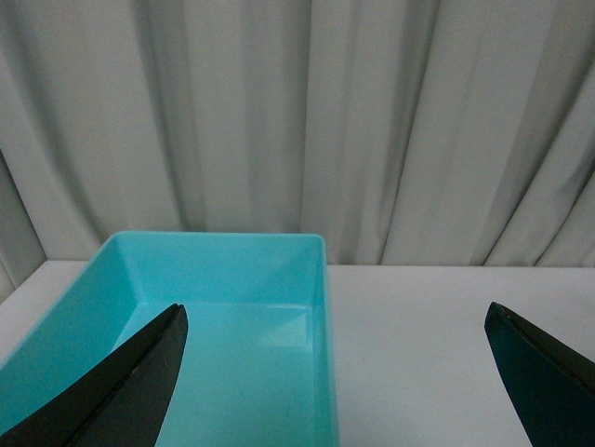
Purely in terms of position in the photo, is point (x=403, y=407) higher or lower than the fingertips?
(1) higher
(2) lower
(2)

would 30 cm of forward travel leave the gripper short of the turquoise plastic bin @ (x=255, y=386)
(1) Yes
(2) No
(2)

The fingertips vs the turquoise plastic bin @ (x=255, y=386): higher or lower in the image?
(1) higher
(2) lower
(1)

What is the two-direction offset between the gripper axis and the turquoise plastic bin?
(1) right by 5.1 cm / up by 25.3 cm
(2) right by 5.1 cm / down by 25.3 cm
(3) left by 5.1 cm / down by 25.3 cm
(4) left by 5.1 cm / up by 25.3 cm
(3)

